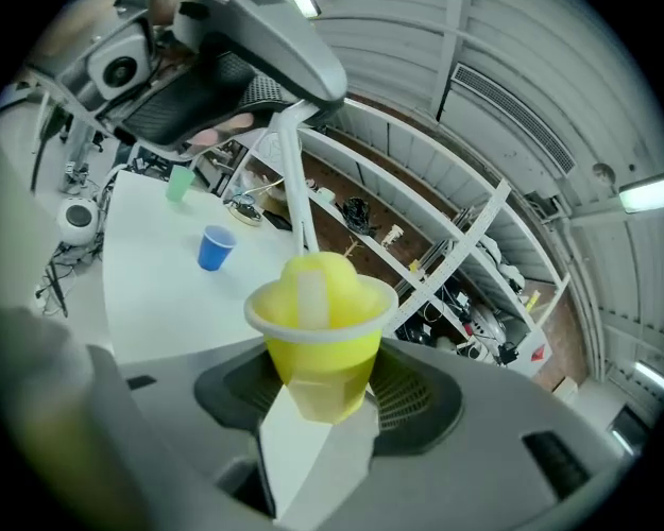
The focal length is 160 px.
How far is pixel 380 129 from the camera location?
113.4 centimetres

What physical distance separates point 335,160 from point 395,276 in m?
1.373

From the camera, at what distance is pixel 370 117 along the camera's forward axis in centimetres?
105.6

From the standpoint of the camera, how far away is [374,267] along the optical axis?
170.6 centimetres

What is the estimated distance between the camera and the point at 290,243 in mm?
1297

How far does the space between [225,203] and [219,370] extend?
0.718 meters

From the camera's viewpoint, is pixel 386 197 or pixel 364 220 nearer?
pixel 364 220

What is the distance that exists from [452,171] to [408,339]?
1337 mm

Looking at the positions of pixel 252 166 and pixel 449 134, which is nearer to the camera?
pixel 449 134

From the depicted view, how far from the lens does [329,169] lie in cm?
176.4

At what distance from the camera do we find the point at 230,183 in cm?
146.3

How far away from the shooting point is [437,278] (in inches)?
37.14

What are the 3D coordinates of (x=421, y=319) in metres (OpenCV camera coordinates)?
(0.731, 0.443, 1.189)

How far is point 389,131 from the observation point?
42.88 inches

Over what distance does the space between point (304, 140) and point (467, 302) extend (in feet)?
6.851

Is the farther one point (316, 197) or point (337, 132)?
point (337, 132)

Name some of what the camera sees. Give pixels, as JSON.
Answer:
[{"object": "cup", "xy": [320, 338]}]

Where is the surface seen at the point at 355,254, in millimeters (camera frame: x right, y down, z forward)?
(260, -124, 1764)
